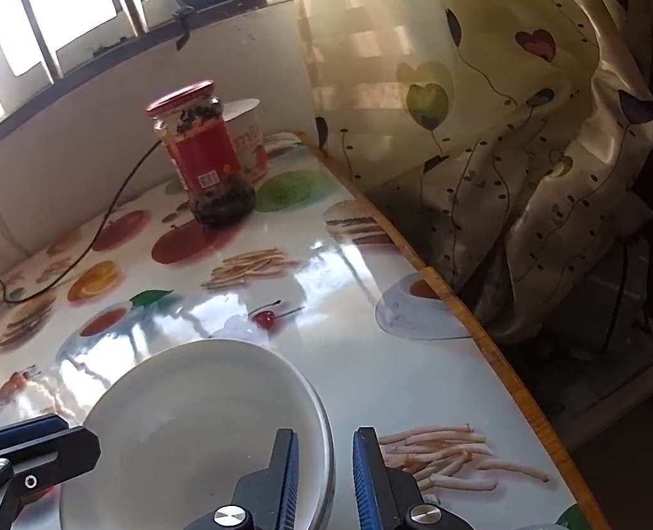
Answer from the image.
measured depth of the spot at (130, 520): 11.7 centimetres
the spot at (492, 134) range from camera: 36.9 centimetres
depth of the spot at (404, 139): 40.7 centimetres
